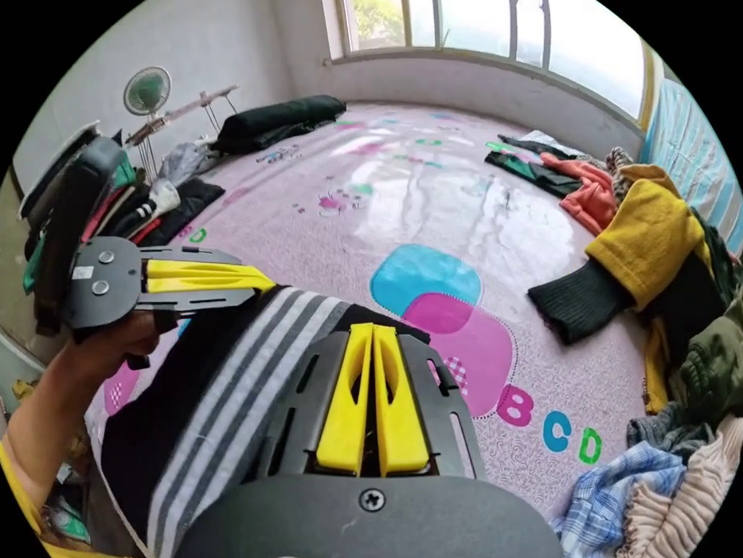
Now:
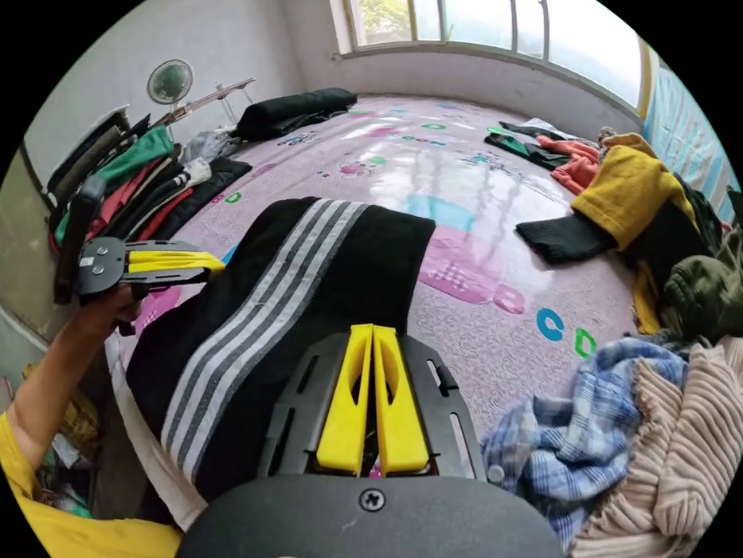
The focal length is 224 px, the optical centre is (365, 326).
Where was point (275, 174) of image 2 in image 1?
[246, 204]
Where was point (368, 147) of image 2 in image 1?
[354, 168]
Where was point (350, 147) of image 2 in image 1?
[334, 167]
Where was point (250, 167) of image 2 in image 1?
[223, 192]
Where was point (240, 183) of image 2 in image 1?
[209, 214]
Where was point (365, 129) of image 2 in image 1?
[352, 144]
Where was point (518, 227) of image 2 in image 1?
[530, 292]
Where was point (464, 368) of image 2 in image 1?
hidden
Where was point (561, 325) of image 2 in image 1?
[568, 429]
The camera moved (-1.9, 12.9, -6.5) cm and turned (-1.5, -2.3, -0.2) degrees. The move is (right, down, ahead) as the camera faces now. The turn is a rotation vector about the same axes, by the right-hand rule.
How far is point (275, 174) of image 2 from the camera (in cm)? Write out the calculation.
Match in image 1: (246, 204)
Lens distortion: too large to triangulate
Depth ≈ 56.8 cm
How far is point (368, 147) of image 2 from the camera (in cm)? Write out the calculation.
Match in image 1: (354, 168)
Lens distortion: too large to triangulate
Depth ≈ 60.7 cm
